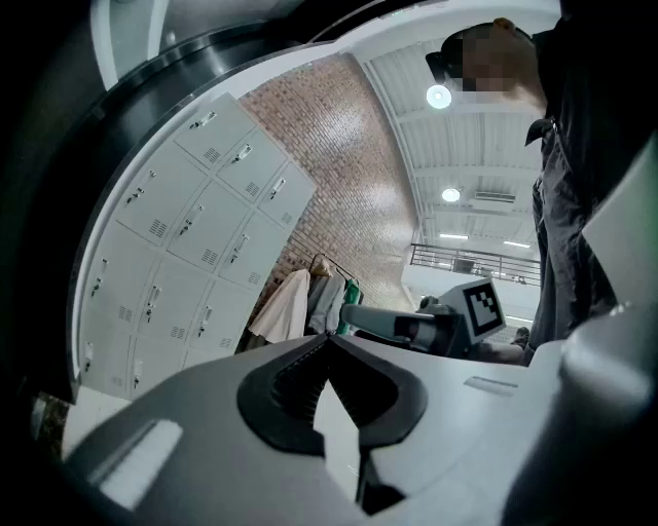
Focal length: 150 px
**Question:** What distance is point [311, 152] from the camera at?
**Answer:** It's roughly 156.1 cm from the lens.

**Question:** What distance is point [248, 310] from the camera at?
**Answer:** It's roughly 90.2 cm from the lens.

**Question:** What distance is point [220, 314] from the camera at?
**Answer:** It's roughly 76.8 cm from the lens.

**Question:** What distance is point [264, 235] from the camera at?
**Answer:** It's roughly 92.0 cm from the lens.

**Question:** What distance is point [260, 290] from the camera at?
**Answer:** It's roughly 95.3 cm from the lens.

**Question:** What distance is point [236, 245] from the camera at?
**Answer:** It's roughly 79.9 cm from the lens.

